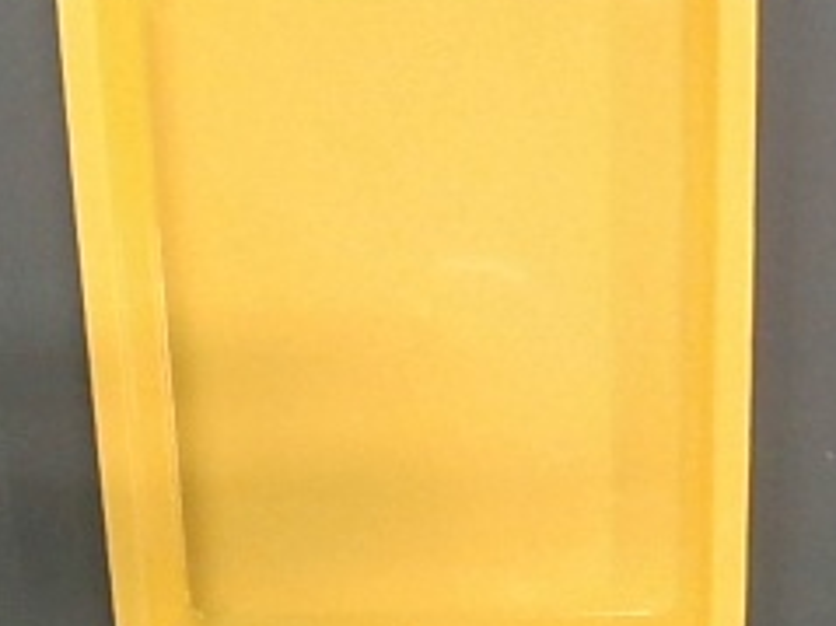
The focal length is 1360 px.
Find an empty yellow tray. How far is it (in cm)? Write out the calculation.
Position in the image: (407, 299)
Edge pixels: (86, 304), (754, 294)
Apparent size = √((754 - 86)² + (304 - 294)²) = 668 px
Real size ≈ 26.8 cm
Depth = focal length · real size / apparent size = 1360 · 26.8 / 668 = 54.6 cm
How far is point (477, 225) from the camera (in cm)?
56.0
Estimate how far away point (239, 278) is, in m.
0.567
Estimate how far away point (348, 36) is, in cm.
54.3
